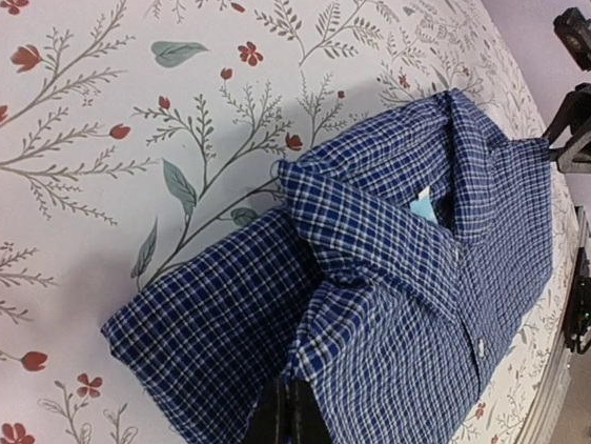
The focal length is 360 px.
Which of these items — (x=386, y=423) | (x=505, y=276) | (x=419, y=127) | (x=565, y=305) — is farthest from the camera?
(x=565, y=305)

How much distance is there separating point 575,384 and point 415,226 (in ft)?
1.937

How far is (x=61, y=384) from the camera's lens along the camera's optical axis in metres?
0.120

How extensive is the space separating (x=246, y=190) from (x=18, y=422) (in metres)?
0.159

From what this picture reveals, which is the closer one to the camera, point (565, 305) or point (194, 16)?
point (194, 16)

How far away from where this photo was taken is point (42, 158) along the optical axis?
0.426ft

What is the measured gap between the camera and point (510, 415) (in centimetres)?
30.9

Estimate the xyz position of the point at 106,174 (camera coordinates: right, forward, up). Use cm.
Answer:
(-8.5, 14.6, 2.1)

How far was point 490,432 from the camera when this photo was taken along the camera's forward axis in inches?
11.13

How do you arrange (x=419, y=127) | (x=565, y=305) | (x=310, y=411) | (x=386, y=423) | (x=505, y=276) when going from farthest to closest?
1. (x=565, y=305)
2. (x=505, y=276)
3. (x=419, y=127)
4. (x=386, y=423)
5. (x=310, y=411)

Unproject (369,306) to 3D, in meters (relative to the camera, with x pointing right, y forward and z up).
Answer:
(0.034, 0.157, -0.038)

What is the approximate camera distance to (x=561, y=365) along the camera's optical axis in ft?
1.347

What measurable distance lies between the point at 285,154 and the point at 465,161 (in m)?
0.120

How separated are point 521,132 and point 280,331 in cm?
44.3

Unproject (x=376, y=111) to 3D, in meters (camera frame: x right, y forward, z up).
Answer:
(0.060, 0.249, 0.081)

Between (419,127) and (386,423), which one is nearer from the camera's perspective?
(386,423)

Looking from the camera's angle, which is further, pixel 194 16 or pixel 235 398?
pixel 194 16

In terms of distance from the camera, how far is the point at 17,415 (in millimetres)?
106

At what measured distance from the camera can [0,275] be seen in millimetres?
113

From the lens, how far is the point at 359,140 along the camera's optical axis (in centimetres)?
17.9

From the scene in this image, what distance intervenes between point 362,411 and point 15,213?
0.615 feet

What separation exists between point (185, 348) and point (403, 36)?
0.308 metres

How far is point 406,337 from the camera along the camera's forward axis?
0.179m
